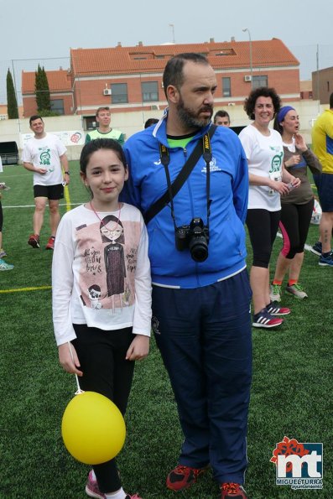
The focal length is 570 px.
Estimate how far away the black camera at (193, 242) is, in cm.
240.8
